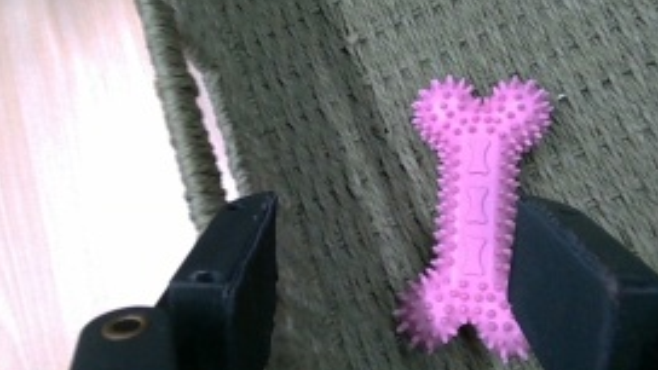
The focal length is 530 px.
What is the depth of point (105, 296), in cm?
27.5
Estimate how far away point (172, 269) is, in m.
0.270
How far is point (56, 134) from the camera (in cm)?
30.9
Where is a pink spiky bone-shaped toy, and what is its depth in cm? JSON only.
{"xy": [480, 131], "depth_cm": 22.0}
